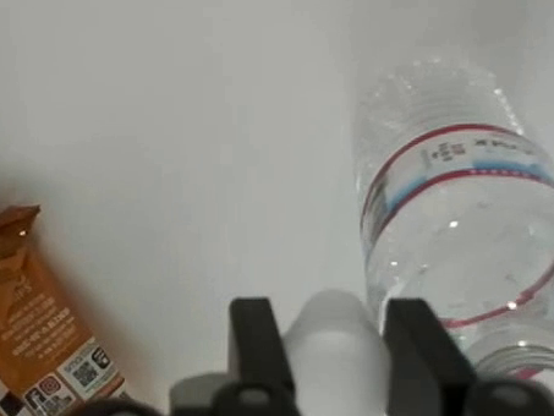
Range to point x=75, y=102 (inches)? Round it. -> The depth is 15 in.
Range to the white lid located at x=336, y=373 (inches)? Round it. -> The depth is 7 in.
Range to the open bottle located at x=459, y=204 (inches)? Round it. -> The depth is 9 in.
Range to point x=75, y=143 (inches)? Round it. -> The depth is 15 in.
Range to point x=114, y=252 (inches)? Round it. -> The depth is 16 in.
